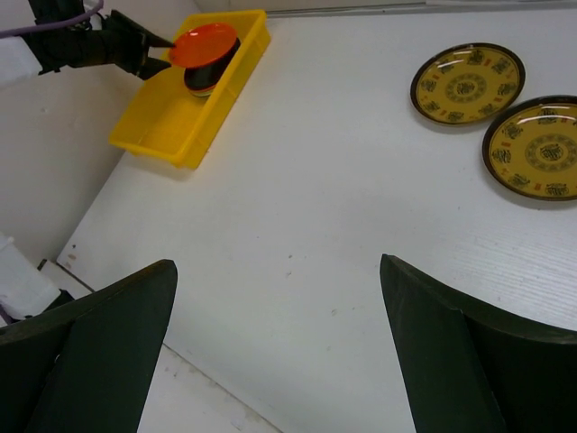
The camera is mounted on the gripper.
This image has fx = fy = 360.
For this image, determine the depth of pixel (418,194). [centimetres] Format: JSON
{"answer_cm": 48.8}
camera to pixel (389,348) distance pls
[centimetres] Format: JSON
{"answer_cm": 42.4}
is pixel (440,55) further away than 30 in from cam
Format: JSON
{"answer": false}
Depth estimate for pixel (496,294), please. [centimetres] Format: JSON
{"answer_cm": 40.0}
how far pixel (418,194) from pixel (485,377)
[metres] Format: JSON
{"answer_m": 0.445}
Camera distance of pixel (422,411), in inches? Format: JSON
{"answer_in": 4.1}
